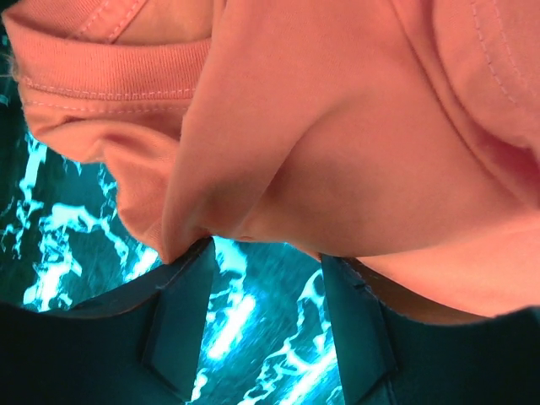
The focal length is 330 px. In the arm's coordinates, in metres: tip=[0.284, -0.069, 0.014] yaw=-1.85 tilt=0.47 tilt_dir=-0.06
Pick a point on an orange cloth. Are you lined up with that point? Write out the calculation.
Orange cloth: at (364, 130)
Going straight down, the gripper lands at: (268, 240)
Error right in the image ≈ 0.036 m
Error up in the image ≈ 0.056 m
Image right, in the arm's axes = (cos(yaw), sin(yaw)) = (cos(-1.85), sin(-1.85)) = (-0.276, -0.961)
Image up, in the arm's axes = (-sin(yaw), cos(yaw)) = (0.961, -0.276)
Move = error right × image right + error up × image up = 0.036 × (-0.276, -0.961) + 0.056 × (0.961, -0.276) = (0.044, -0.050) m
New position = tip + move = (0.284, -0.069) + (0.044, -0.050) = (0.328, -0.119) m
Distance to move = √(0.044² + (-0.050)²) = 0.067 m
Lined up (within 0.02 m)? 0.067 ≥ 0.02, so no
